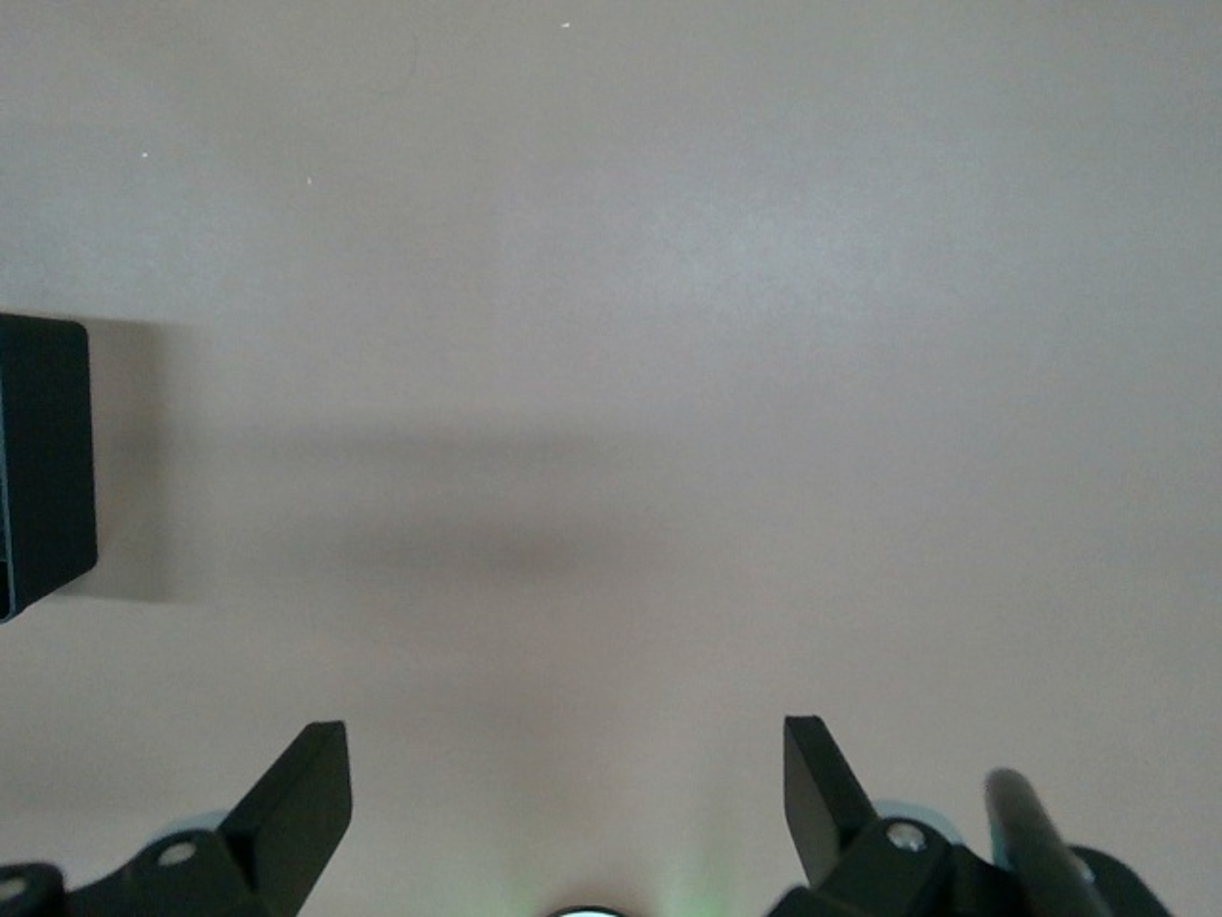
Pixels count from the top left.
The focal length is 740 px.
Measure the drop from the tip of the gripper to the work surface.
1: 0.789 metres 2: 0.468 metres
2
